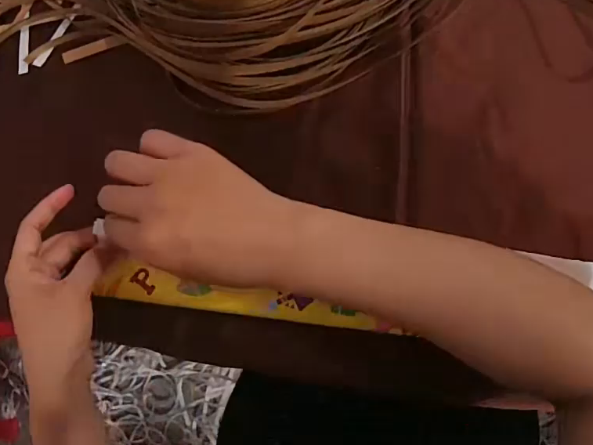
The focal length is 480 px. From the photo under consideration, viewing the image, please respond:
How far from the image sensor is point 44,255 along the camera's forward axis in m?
0.302

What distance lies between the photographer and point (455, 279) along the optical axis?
0.259 metres

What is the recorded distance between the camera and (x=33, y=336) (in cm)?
26.1

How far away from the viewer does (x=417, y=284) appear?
261 millimetres

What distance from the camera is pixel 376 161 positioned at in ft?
1.120

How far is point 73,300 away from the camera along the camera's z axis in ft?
0.890

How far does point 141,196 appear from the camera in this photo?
0.840 feet

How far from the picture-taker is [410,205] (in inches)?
13.19

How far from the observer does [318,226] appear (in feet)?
0.897
